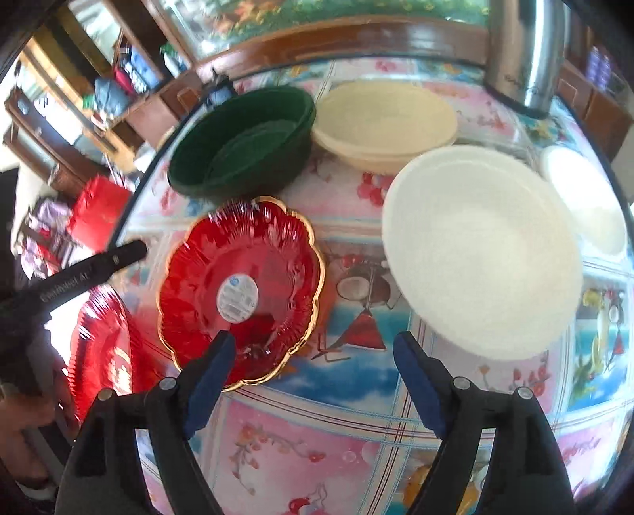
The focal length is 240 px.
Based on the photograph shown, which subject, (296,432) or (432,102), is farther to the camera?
(432,102)

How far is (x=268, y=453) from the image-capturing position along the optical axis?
0.550 ft

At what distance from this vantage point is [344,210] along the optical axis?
23.5 centimetres

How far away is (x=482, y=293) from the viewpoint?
15.9 centimetres

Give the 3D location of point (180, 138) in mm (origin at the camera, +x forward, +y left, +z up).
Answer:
(410, 290, 278)

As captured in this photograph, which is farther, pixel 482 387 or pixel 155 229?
pixel 155 229

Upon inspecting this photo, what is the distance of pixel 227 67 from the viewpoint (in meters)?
0.888

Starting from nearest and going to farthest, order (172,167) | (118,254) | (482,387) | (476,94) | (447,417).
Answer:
1. (447,417)
2. (118,254)
3. (482,387)
4. (172,167)
5. (476,94)

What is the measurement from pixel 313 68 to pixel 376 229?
16.36 inches

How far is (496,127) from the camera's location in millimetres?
229

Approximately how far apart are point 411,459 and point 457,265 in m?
0.162

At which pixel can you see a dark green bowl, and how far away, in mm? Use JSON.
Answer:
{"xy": [241, 143], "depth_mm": 311}

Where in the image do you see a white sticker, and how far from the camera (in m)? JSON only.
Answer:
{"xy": [241, 293], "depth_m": 0.209}

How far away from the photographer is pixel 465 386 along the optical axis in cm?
6.5

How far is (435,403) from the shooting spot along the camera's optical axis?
0.213 ft

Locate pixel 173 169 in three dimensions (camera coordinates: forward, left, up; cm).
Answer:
(22.7, 16.0, 11.2)

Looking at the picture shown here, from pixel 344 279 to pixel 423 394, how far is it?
141mm

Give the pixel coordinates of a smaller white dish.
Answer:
[587,198]

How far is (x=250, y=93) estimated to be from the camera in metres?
0.266

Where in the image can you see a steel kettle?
(522, 51)

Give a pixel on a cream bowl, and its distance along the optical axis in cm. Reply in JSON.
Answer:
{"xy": [389, 123], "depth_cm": 26.9}

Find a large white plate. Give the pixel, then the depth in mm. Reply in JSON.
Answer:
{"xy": [484, 245], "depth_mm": 172}

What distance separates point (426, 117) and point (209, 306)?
0.319 meters
